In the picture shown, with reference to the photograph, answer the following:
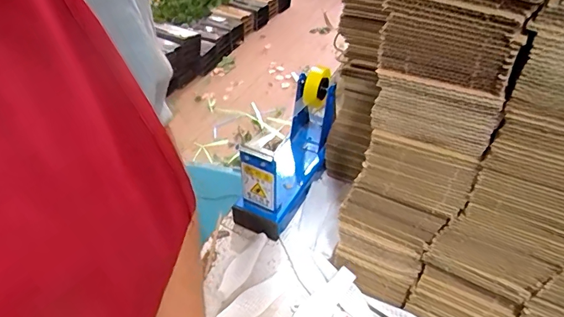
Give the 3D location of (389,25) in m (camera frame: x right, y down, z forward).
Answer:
(0.068, -0.084, 0.272)

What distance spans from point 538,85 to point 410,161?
101 mm

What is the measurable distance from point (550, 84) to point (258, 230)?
348 millimetres

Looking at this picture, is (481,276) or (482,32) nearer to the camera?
(482,32)

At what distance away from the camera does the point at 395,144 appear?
31.7cm

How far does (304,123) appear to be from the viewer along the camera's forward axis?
633mm

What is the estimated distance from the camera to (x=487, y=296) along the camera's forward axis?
36.3 centimetres

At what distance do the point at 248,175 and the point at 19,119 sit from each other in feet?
1.14

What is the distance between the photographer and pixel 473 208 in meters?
0.31

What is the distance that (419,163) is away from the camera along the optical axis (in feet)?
1.04

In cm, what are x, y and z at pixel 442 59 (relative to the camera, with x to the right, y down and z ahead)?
(9.7, -6.0, 26.3)

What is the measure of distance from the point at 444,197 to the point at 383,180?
4.7 centimetres

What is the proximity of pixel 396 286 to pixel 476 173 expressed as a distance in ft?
0.55

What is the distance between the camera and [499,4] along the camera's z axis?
0.23 metres

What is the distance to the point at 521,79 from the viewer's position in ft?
0.80

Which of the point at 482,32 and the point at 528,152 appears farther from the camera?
the point at 528,152

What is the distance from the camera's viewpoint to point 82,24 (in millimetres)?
170

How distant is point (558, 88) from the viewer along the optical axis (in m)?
0.24

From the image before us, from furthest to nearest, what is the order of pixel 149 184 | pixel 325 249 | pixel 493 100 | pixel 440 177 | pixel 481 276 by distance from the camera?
pixel 325 249
pixel 481 276
pixel 440 177
pixel 493 100
pixel 149 184

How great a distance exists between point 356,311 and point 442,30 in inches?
10.91

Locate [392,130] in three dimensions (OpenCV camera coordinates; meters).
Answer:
(0.080, -0.021, 0.315)

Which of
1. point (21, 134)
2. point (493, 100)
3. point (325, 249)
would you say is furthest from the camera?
point (325, 249)
